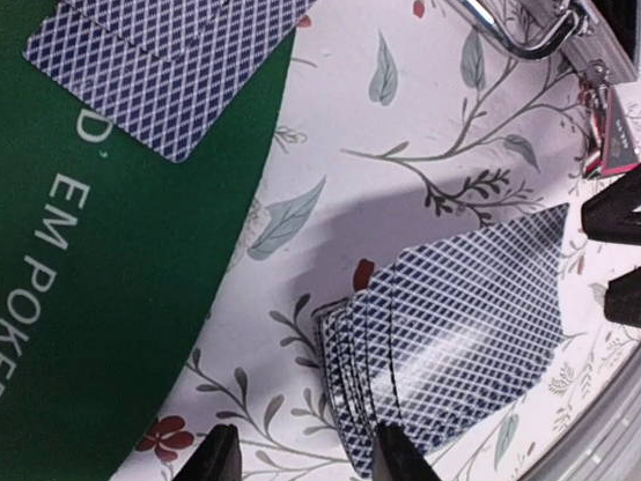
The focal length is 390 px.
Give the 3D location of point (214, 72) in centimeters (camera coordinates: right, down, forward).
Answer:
(-2.6, -4.2, 9.1)

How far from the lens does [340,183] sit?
0.393 feet

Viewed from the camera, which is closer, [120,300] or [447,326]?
[120,300]

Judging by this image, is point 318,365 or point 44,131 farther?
point 318,365

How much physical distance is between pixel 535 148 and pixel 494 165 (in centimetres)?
3.0

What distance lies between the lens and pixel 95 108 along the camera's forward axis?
8.6 centimetres

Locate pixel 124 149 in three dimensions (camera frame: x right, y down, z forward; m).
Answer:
(-0.051, -0.024, 0.093)

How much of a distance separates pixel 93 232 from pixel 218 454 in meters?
0.064

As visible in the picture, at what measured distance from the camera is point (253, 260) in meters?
0.112

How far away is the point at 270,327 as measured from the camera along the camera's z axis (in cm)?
11.5

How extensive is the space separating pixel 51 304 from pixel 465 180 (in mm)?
142

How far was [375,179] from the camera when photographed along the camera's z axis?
0.125 metres

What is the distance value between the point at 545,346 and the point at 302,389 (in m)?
0.096

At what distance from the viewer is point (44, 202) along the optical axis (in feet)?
0.280

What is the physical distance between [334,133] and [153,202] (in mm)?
57

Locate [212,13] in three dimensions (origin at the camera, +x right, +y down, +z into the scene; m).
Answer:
(-0.029, -0.062, 0.093)

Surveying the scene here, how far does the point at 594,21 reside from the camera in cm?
12.7

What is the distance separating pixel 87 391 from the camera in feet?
0.304

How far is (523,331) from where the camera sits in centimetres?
12.9
